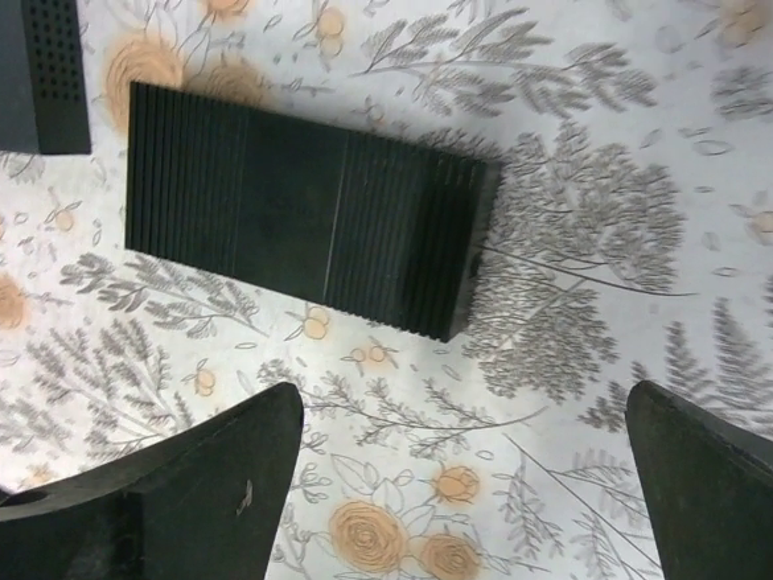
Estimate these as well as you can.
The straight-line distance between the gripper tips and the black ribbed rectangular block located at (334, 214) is 0.094 m.
